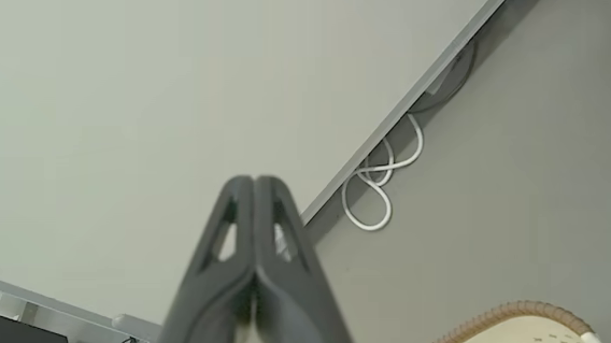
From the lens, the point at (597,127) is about 62.4 centimetres away.
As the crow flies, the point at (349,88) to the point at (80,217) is 47.9 centimetres.
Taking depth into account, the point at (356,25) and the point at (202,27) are 21.2 centimetres apart.
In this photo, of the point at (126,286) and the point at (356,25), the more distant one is the point at (126,286).
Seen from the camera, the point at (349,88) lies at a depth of 78.9 centimetres.
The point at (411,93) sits 81.2 centimetres from the camera.
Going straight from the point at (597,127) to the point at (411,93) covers 26.5 centimetres.
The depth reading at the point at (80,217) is 83.2 centimetres.
